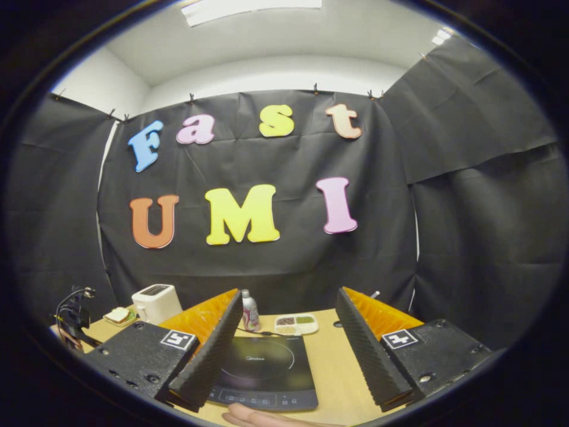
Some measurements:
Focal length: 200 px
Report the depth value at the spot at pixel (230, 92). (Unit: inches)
approximately 42.8 in
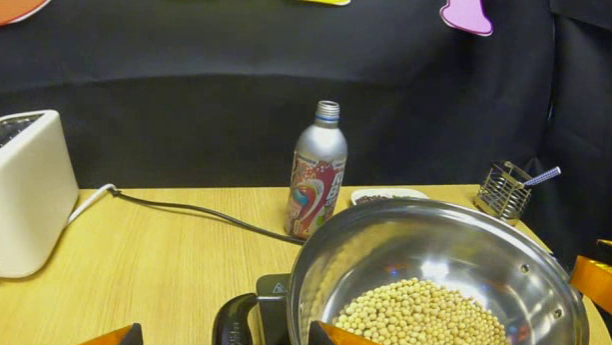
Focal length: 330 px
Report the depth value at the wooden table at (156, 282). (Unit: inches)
approximately 11.2 in
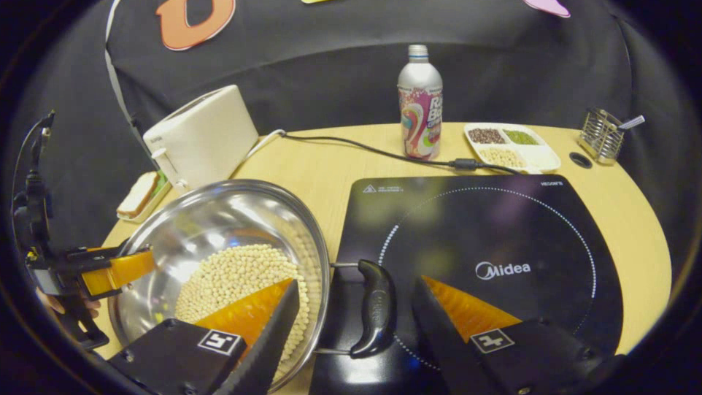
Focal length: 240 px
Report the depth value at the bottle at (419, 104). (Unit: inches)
approximately 11.6 in
